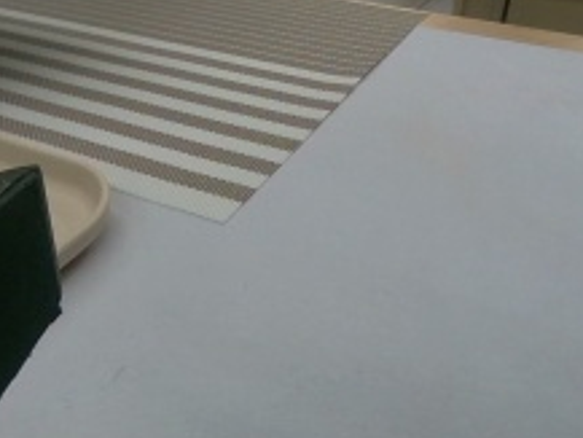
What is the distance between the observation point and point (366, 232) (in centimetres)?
22.4

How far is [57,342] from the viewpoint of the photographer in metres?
0.18

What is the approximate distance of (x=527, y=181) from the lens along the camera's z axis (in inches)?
9.94

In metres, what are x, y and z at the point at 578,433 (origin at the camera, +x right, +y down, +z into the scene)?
(0.076, 0.057, 0.154)

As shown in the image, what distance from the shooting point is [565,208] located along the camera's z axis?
0.23 m

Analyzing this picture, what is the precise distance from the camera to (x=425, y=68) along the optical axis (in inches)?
13.89

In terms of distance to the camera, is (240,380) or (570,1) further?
(570,1)

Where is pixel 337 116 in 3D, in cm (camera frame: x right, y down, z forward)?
(2.4, -5.3, 30.1)

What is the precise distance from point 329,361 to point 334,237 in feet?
0.19

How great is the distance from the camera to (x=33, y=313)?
0.08 meters

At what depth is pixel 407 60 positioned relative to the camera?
1.193ft

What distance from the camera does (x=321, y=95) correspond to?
0.32 m

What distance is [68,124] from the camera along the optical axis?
291mm

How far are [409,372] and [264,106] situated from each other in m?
0.18

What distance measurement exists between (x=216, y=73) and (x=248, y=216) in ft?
0.47

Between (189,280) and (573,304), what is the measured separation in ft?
0.42

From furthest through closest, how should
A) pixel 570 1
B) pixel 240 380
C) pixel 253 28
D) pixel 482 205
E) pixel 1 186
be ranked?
pixel 570 1, pixel 253 28, pixel 482 205, pixel 240 380, pixel 1 186

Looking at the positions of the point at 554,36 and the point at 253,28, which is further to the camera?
the point at 554,36

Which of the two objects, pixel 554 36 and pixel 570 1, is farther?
pixel 570 1

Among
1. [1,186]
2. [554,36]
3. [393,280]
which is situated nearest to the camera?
[1,186]

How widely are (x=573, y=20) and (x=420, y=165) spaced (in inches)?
54.08

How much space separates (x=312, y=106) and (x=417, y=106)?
0.184 ft

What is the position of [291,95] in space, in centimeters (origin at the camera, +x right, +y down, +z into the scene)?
(0.0, -6.8, 31.9)
